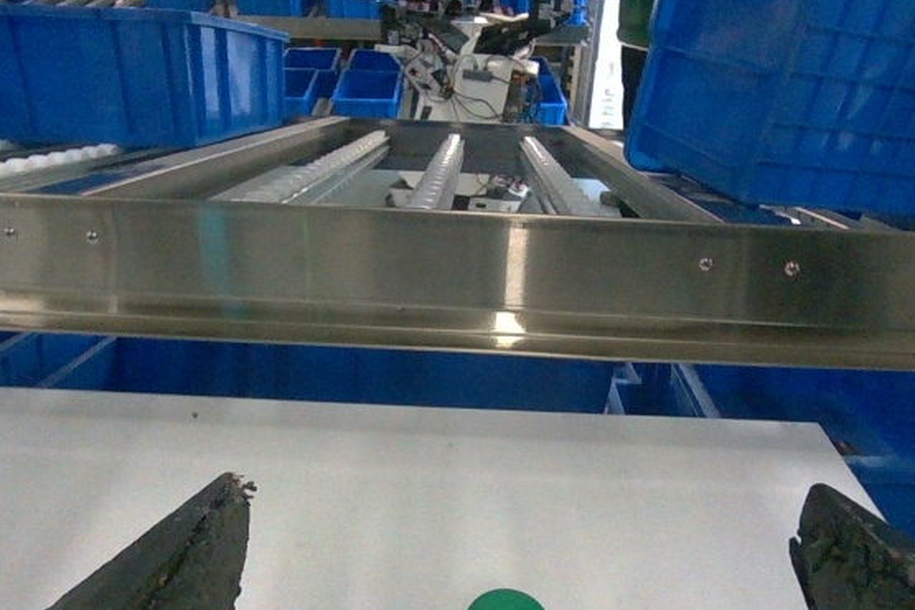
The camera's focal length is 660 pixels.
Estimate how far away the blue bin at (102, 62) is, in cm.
87.2
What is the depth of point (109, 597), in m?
0.072
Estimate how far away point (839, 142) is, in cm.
48.7
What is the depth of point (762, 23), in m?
0.475
